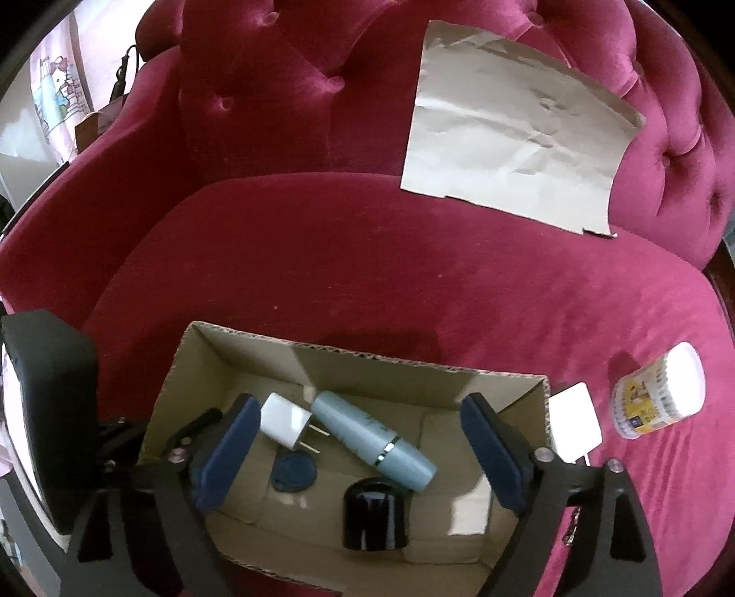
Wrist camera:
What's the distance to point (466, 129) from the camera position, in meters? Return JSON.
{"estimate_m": 0.266}
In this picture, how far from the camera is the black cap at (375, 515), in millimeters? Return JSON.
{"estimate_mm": 119}
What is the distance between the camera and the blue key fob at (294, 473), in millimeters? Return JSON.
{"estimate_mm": 159}
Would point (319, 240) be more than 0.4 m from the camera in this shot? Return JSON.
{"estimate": false}
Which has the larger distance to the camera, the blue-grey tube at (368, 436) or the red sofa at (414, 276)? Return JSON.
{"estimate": "red sofa"}
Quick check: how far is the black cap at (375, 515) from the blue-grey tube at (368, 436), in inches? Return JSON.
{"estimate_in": 1.8}
